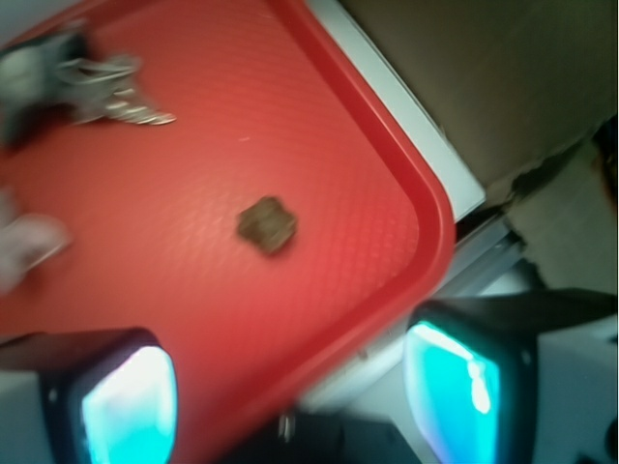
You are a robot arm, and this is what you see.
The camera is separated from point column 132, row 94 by 19.7 centimeters.
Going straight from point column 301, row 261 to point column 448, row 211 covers 9.7 centimeters.
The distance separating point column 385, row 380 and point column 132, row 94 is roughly 23.9 centimeters.
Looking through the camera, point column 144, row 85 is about 20.0 centimeters away.
